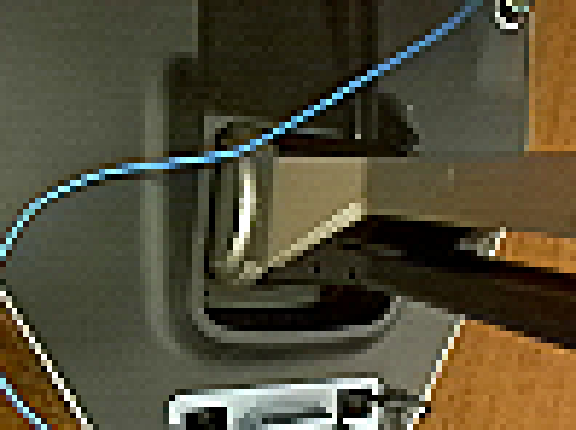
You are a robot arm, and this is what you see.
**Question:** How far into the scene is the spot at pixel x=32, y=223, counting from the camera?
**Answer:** Approx. 36.3 cm

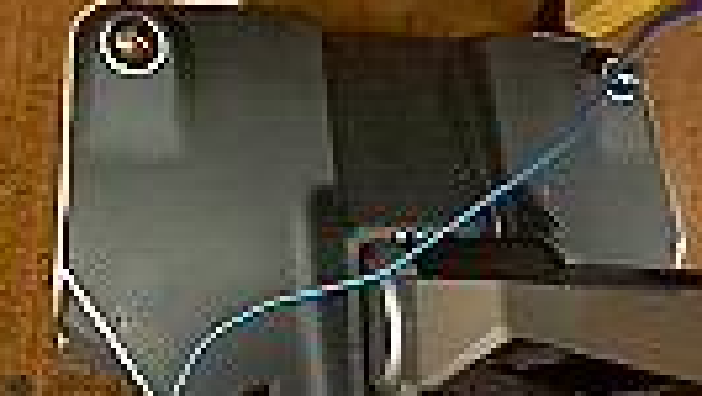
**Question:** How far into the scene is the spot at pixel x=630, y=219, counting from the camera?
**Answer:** Approx. 54.9 cm

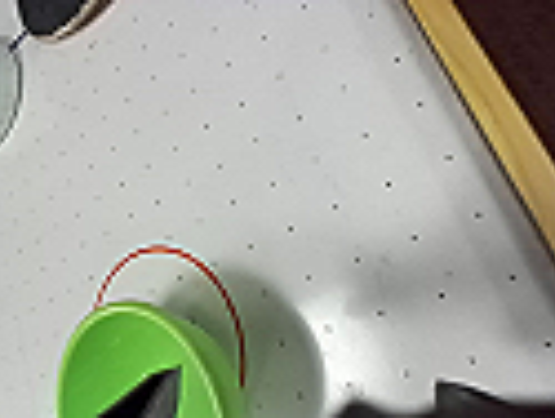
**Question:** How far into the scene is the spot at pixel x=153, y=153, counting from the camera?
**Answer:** Approx. 24.8 cm

